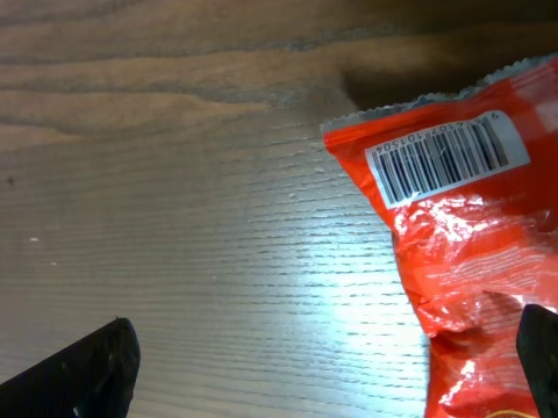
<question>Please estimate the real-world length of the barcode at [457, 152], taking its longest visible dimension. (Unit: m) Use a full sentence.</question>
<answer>The longest side of the barcode at [457, 152] is approximately 0.044 m.</answer>
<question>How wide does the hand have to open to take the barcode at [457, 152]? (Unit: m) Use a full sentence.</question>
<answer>To grasp the barcode at [457, 152], the gripper must open about 0.020 m.</answer>
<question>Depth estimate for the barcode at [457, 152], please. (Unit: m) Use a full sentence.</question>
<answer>Along the camera's viewing axis, the barcode at [457, 152] is 0.113 m out.</answer>
